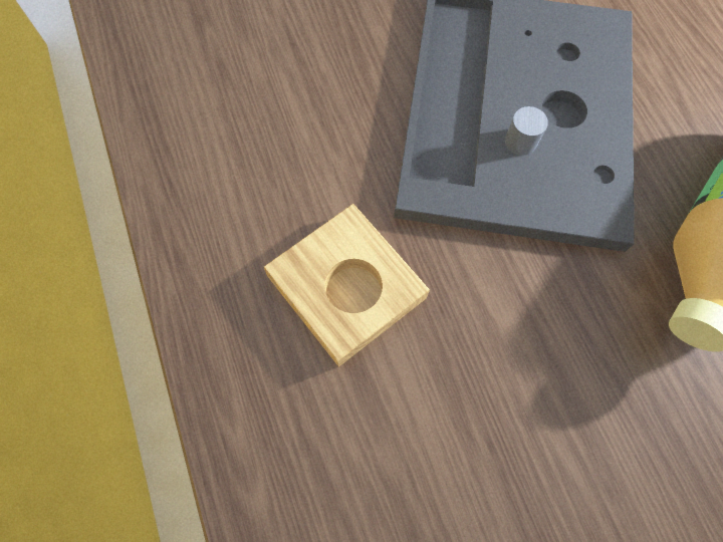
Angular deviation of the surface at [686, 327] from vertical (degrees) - 0°
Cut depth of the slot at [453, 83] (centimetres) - 0.9 centimeters
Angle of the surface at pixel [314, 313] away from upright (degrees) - 90°
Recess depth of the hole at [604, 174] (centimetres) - 0.4 centimeters
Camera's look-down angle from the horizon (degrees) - 69°
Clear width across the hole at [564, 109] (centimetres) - 3.0 centimeters
